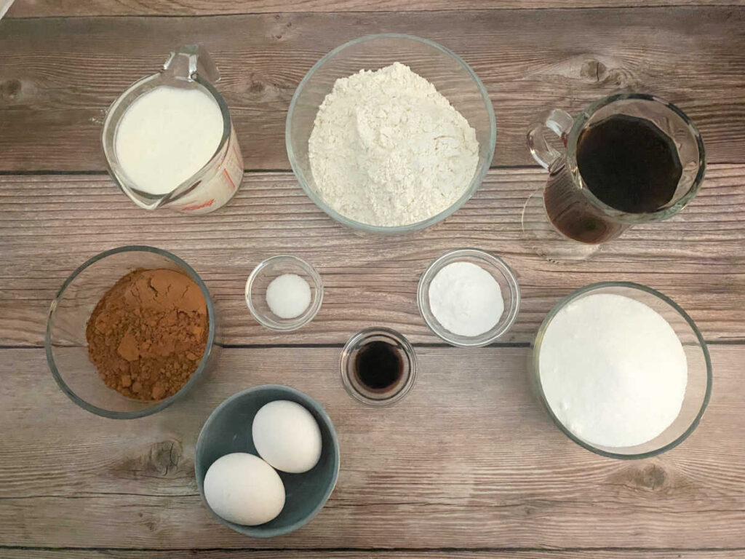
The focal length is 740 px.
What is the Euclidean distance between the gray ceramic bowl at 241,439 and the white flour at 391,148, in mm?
Roughly 239 mm.
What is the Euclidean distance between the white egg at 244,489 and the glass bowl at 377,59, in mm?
Roughly 337 mm.
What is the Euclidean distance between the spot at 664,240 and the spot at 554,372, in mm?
Roughly 144 mm.
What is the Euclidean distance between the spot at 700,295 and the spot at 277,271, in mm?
Roughly 328 mm.
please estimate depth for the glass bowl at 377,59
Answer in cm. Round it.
Estimated at 58 cm.
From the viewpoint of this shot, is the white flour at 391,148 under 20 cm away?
Nope.
